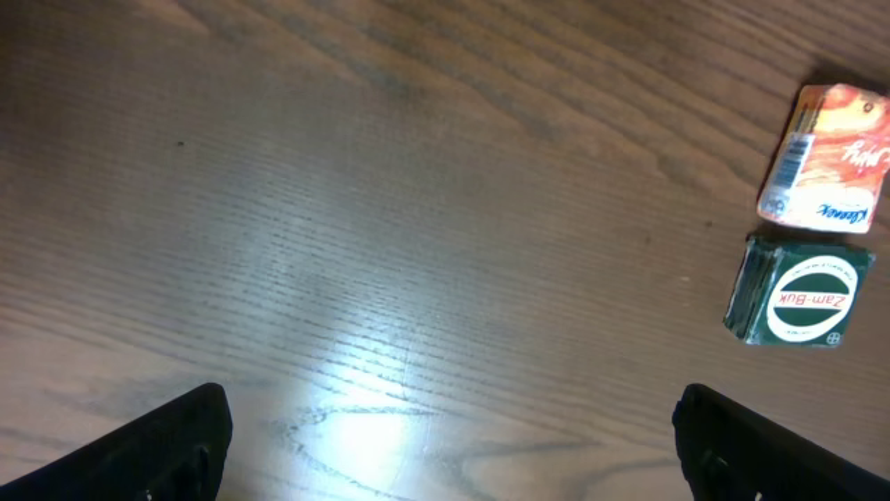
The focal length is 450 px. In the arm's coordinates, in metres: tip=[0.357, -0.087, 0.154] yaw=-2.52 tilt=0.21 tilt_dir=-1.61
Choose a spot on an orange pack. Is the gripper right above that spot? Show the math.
Orange pack: pixel (821, 194)
Where the gripper would land: (408, 227)
Gap right in the image ≈ 0.220 m
Gap up in the image ≈ 0.022 m
Image right, in the arm's axes = (cos(yaw), sin(yaw)) = (cos(-2.52), sin(-2.52)) = (-0.813, -0.582)
Image up, in the arm's axes = (-sin(yaw), cos(yaw)) = (0.582, -0.813)
Move = gap right * image right + gap up * image up = 0.220 * (-0.813, -0.582) + 0.022 * (0.582, -0.813) = (-0.166, -0.146) m
New position = tip + move = (0.357, -0.087) + (-0.166, -0.146) = (0.191, -0.233) m
Length of the move = sqrt((-0.166)^2 + (-0.146)^2) = 0.221 m
Lined up (within 0.02 m)? 0.221 >= 0.02, so no
